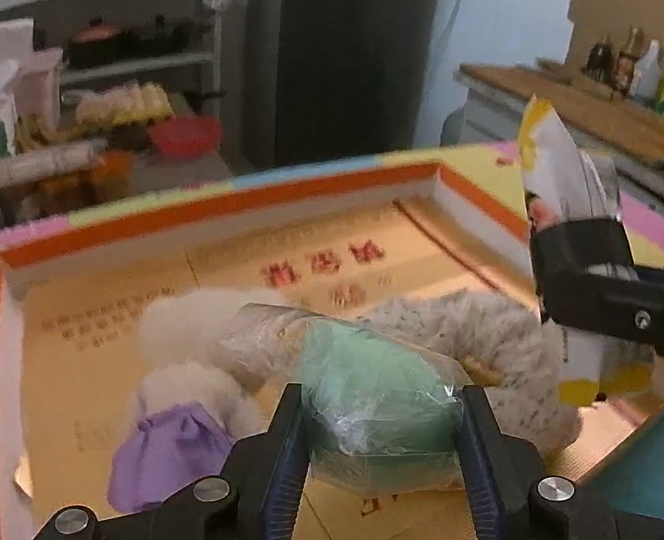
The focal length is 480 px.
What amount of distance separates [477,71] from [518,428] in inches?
42.48

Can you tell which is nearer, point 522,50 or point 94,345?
point 94,345

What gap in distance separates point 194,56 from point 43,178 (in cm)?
114.2

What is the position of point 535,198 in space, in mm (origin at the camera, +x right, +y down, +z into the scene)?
(74, -26, 164)

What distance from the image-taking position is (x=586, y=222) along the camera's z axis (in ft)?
0.498

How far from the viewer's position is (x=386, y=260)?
0.913 ft

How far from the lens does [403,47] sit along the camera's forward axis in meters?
1.881

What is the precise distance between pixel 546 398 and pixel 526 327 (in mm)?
38

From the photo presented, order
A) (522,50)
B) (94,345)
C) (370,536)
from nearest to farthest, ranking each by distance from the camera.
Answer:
1. (370,536)
2. (94,345)
3. (522,50)

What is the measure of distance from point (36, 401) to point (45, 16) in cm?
198.6

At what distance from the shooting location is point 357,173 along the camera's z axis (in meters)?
0.305

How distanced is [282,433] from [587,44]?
5.227ft

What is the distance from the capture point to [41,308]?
22.5cm

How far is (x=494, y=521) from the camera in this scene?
70 millimetres

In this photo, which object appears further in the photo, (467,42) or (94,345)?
(467,42)

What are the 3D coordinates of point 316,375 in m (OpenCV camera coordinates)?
(-0.004, 0.026, 0.115)

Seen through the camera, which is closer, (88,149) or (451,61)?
(88,149)

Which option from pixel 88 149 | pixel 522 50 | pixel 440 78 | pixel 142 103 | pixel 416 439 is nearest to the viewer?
pixel 416 439

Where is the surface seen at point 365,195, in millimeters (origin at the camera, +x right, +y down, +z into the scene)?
(22, -49, 315)

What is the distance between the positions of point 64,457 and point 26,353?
0.228ft

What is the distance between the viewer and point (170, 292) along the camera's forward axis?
245 millimetres

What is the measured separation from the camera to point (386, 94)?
1.986 m

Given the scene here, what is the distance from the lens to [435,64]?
1.944m
